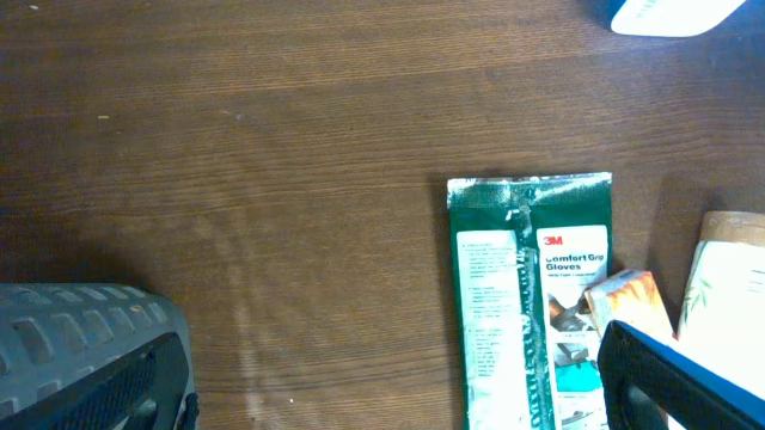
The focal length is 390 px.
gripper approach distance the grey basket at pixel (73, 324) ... 4.2 in
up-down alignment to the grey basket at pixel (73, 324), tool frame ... Down by 3.4 in
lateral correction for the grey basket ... Left
